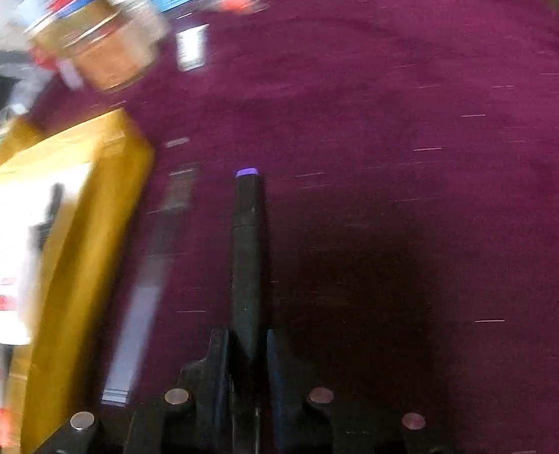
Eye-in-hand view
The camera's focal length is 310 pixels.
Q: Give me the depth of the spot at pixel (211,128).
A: In camera coordinates, the spot at pixel (211,128) has a depth of 0.203 meters.
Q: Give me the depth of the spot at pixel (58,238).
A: In camera coordinates, the spot at pixel (58,238) has a depth of 0.120 meters.
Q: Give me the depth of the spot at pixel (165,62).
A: In camera coordinates, the spot at pixel (165,62) has a depth of 0.279 meters.
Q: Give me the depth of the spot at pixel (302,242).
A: In camera coordinates, the spot at pixel (302,242) has a depth of 0.148 meters.
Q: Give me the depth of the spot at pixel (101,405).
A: In camera coordinates, the spot at pixel (101,405) has a depth of 0.121 meters.
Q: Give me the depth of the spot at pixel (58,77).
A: In camera coordinates, the spot at pixel (58,77) has a depth of 0.382 meters.
